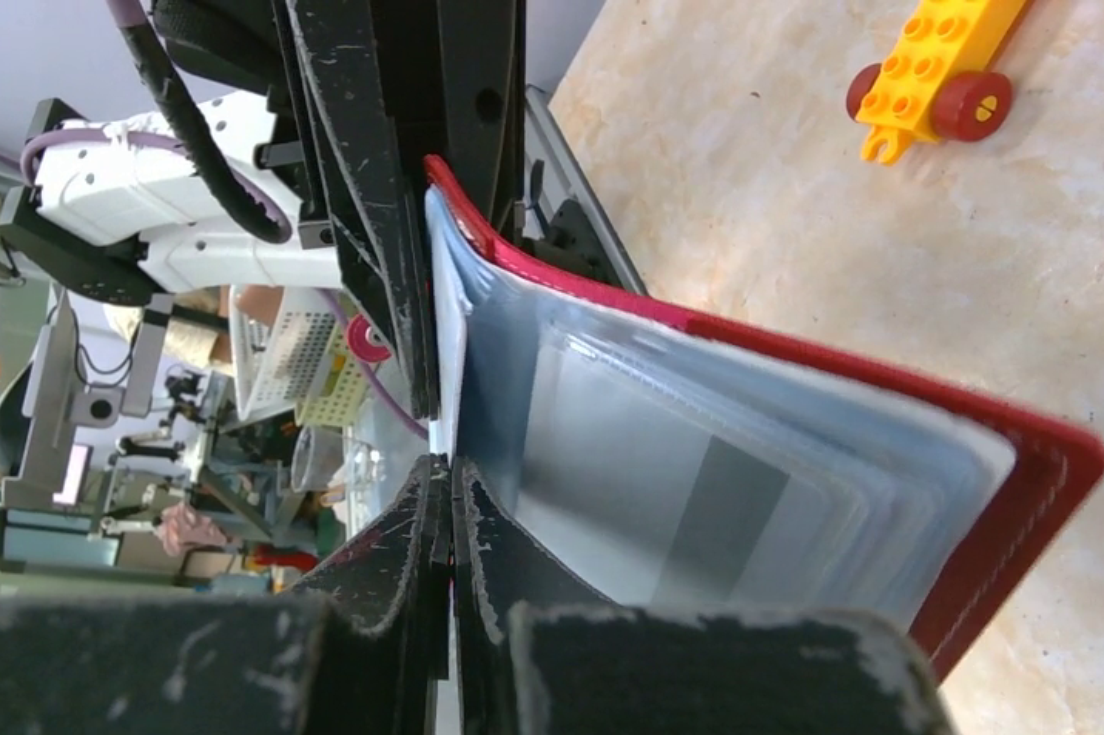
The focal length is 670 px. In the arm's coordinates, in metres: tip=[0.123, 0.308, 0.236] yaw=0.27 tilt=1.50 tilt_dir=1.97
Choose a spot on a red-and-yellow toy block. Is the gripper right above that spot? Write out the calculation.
Red-and-yellow toy block: pixel (927, 96)
Going straight down, the gripper lands at: (998, 585)
Gap right in the image ≈ 0.063 m, ignoring height (the point only appears left of the landing spot because of the viewpoint)
Gap up in the image ≈ 0.183 m
Image right, in the arm's axes = (cos(yaw), sin(yaw)) = (cos(0.27), sin(0.27)) = (0.964, 0.267)
Image up, in the arm's axes = (-sin(yaw), cos(yaw)) = (-0.267, 0.964)
Move = gap right · image right + gap up · image up = 0.063 · (0.964, 0.267) + 0.183 · (-0.267, 0.964) = (0.012, 0.193) m
Target = tip + move = (0.123, 0.308) + (0.012, 0.193) = (0.135, 0.501) m
Length of the move = √(0.012² + 0.193²) = 0.193 m
Lined up (within 0.02 m)? 0.193 ≥ 0.02, so no
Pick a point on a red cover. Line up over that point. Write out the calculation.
Red cover: pixel (1073, 446)
Going straight down, the gripper lands at: (998, 585)
Gap right in the image ≈ 0.094 m
Gap up in the image ≈ -0.027 m, ignoring height (the point only appears above the landing spot because of the viewpoint)
Image right, in the arm's axes = (cos(yaw), sin(yaw)) = (cos(0.27), sin(0.27)) = (0.964, 0.267)
Image up, in the arm's axes = (-sin(yaw), cos(yaw)) = (-0.267, 0.964)
Move = gap right · image right + gap up · image up = 0.094 · (0.964, 0.267) + (-0.027) · (-0.267, 0.964) = (0.098, -0.001) m
Target = tip + move = (0.123, 0.308) + (0.098, -0.001) = (0.221, 0.307) m
Length of the move = √(0.098² + (-0.001)²) = 0.098 m
Lined up before the move (within 0.02 m)? 0.098 ≥ 0.02, so no
